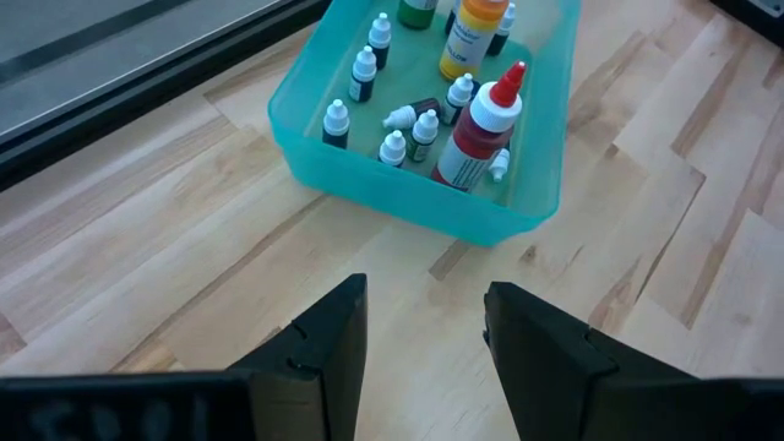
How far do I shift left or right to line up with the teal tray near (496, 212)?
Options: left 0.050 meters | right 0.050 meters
right 0.050 meters
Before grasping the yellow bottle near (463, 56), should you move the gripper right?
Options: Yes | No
Yes
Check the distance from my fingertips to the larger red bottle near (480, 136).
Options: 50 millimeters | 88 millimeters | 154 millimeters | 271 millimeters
154 millimeters
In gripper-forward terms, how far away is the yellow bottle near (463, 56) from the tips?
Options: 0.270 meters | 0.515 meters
0.270 meters
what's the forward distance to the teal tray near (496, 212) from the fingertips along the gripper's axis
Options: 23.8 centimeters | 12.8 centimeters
12.8 centimeters
